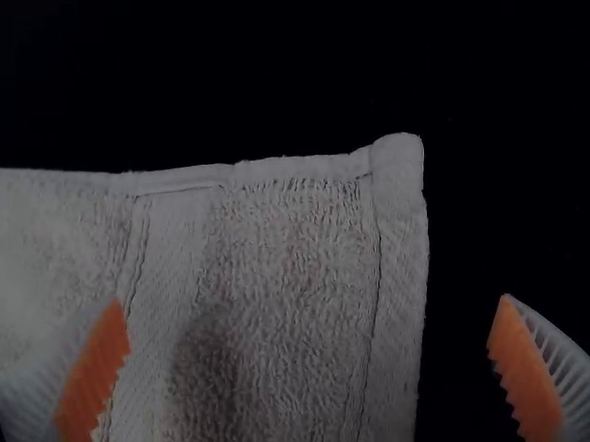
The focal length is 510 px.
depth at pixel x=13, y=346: 14.9 cm
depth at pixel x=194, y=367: 12.8 cm
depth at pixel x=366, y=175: 13.2 cm
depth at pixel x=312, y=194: 13.7 cm
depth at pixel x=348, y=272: 12.6 cm
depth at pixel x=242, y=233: 13.9 cm
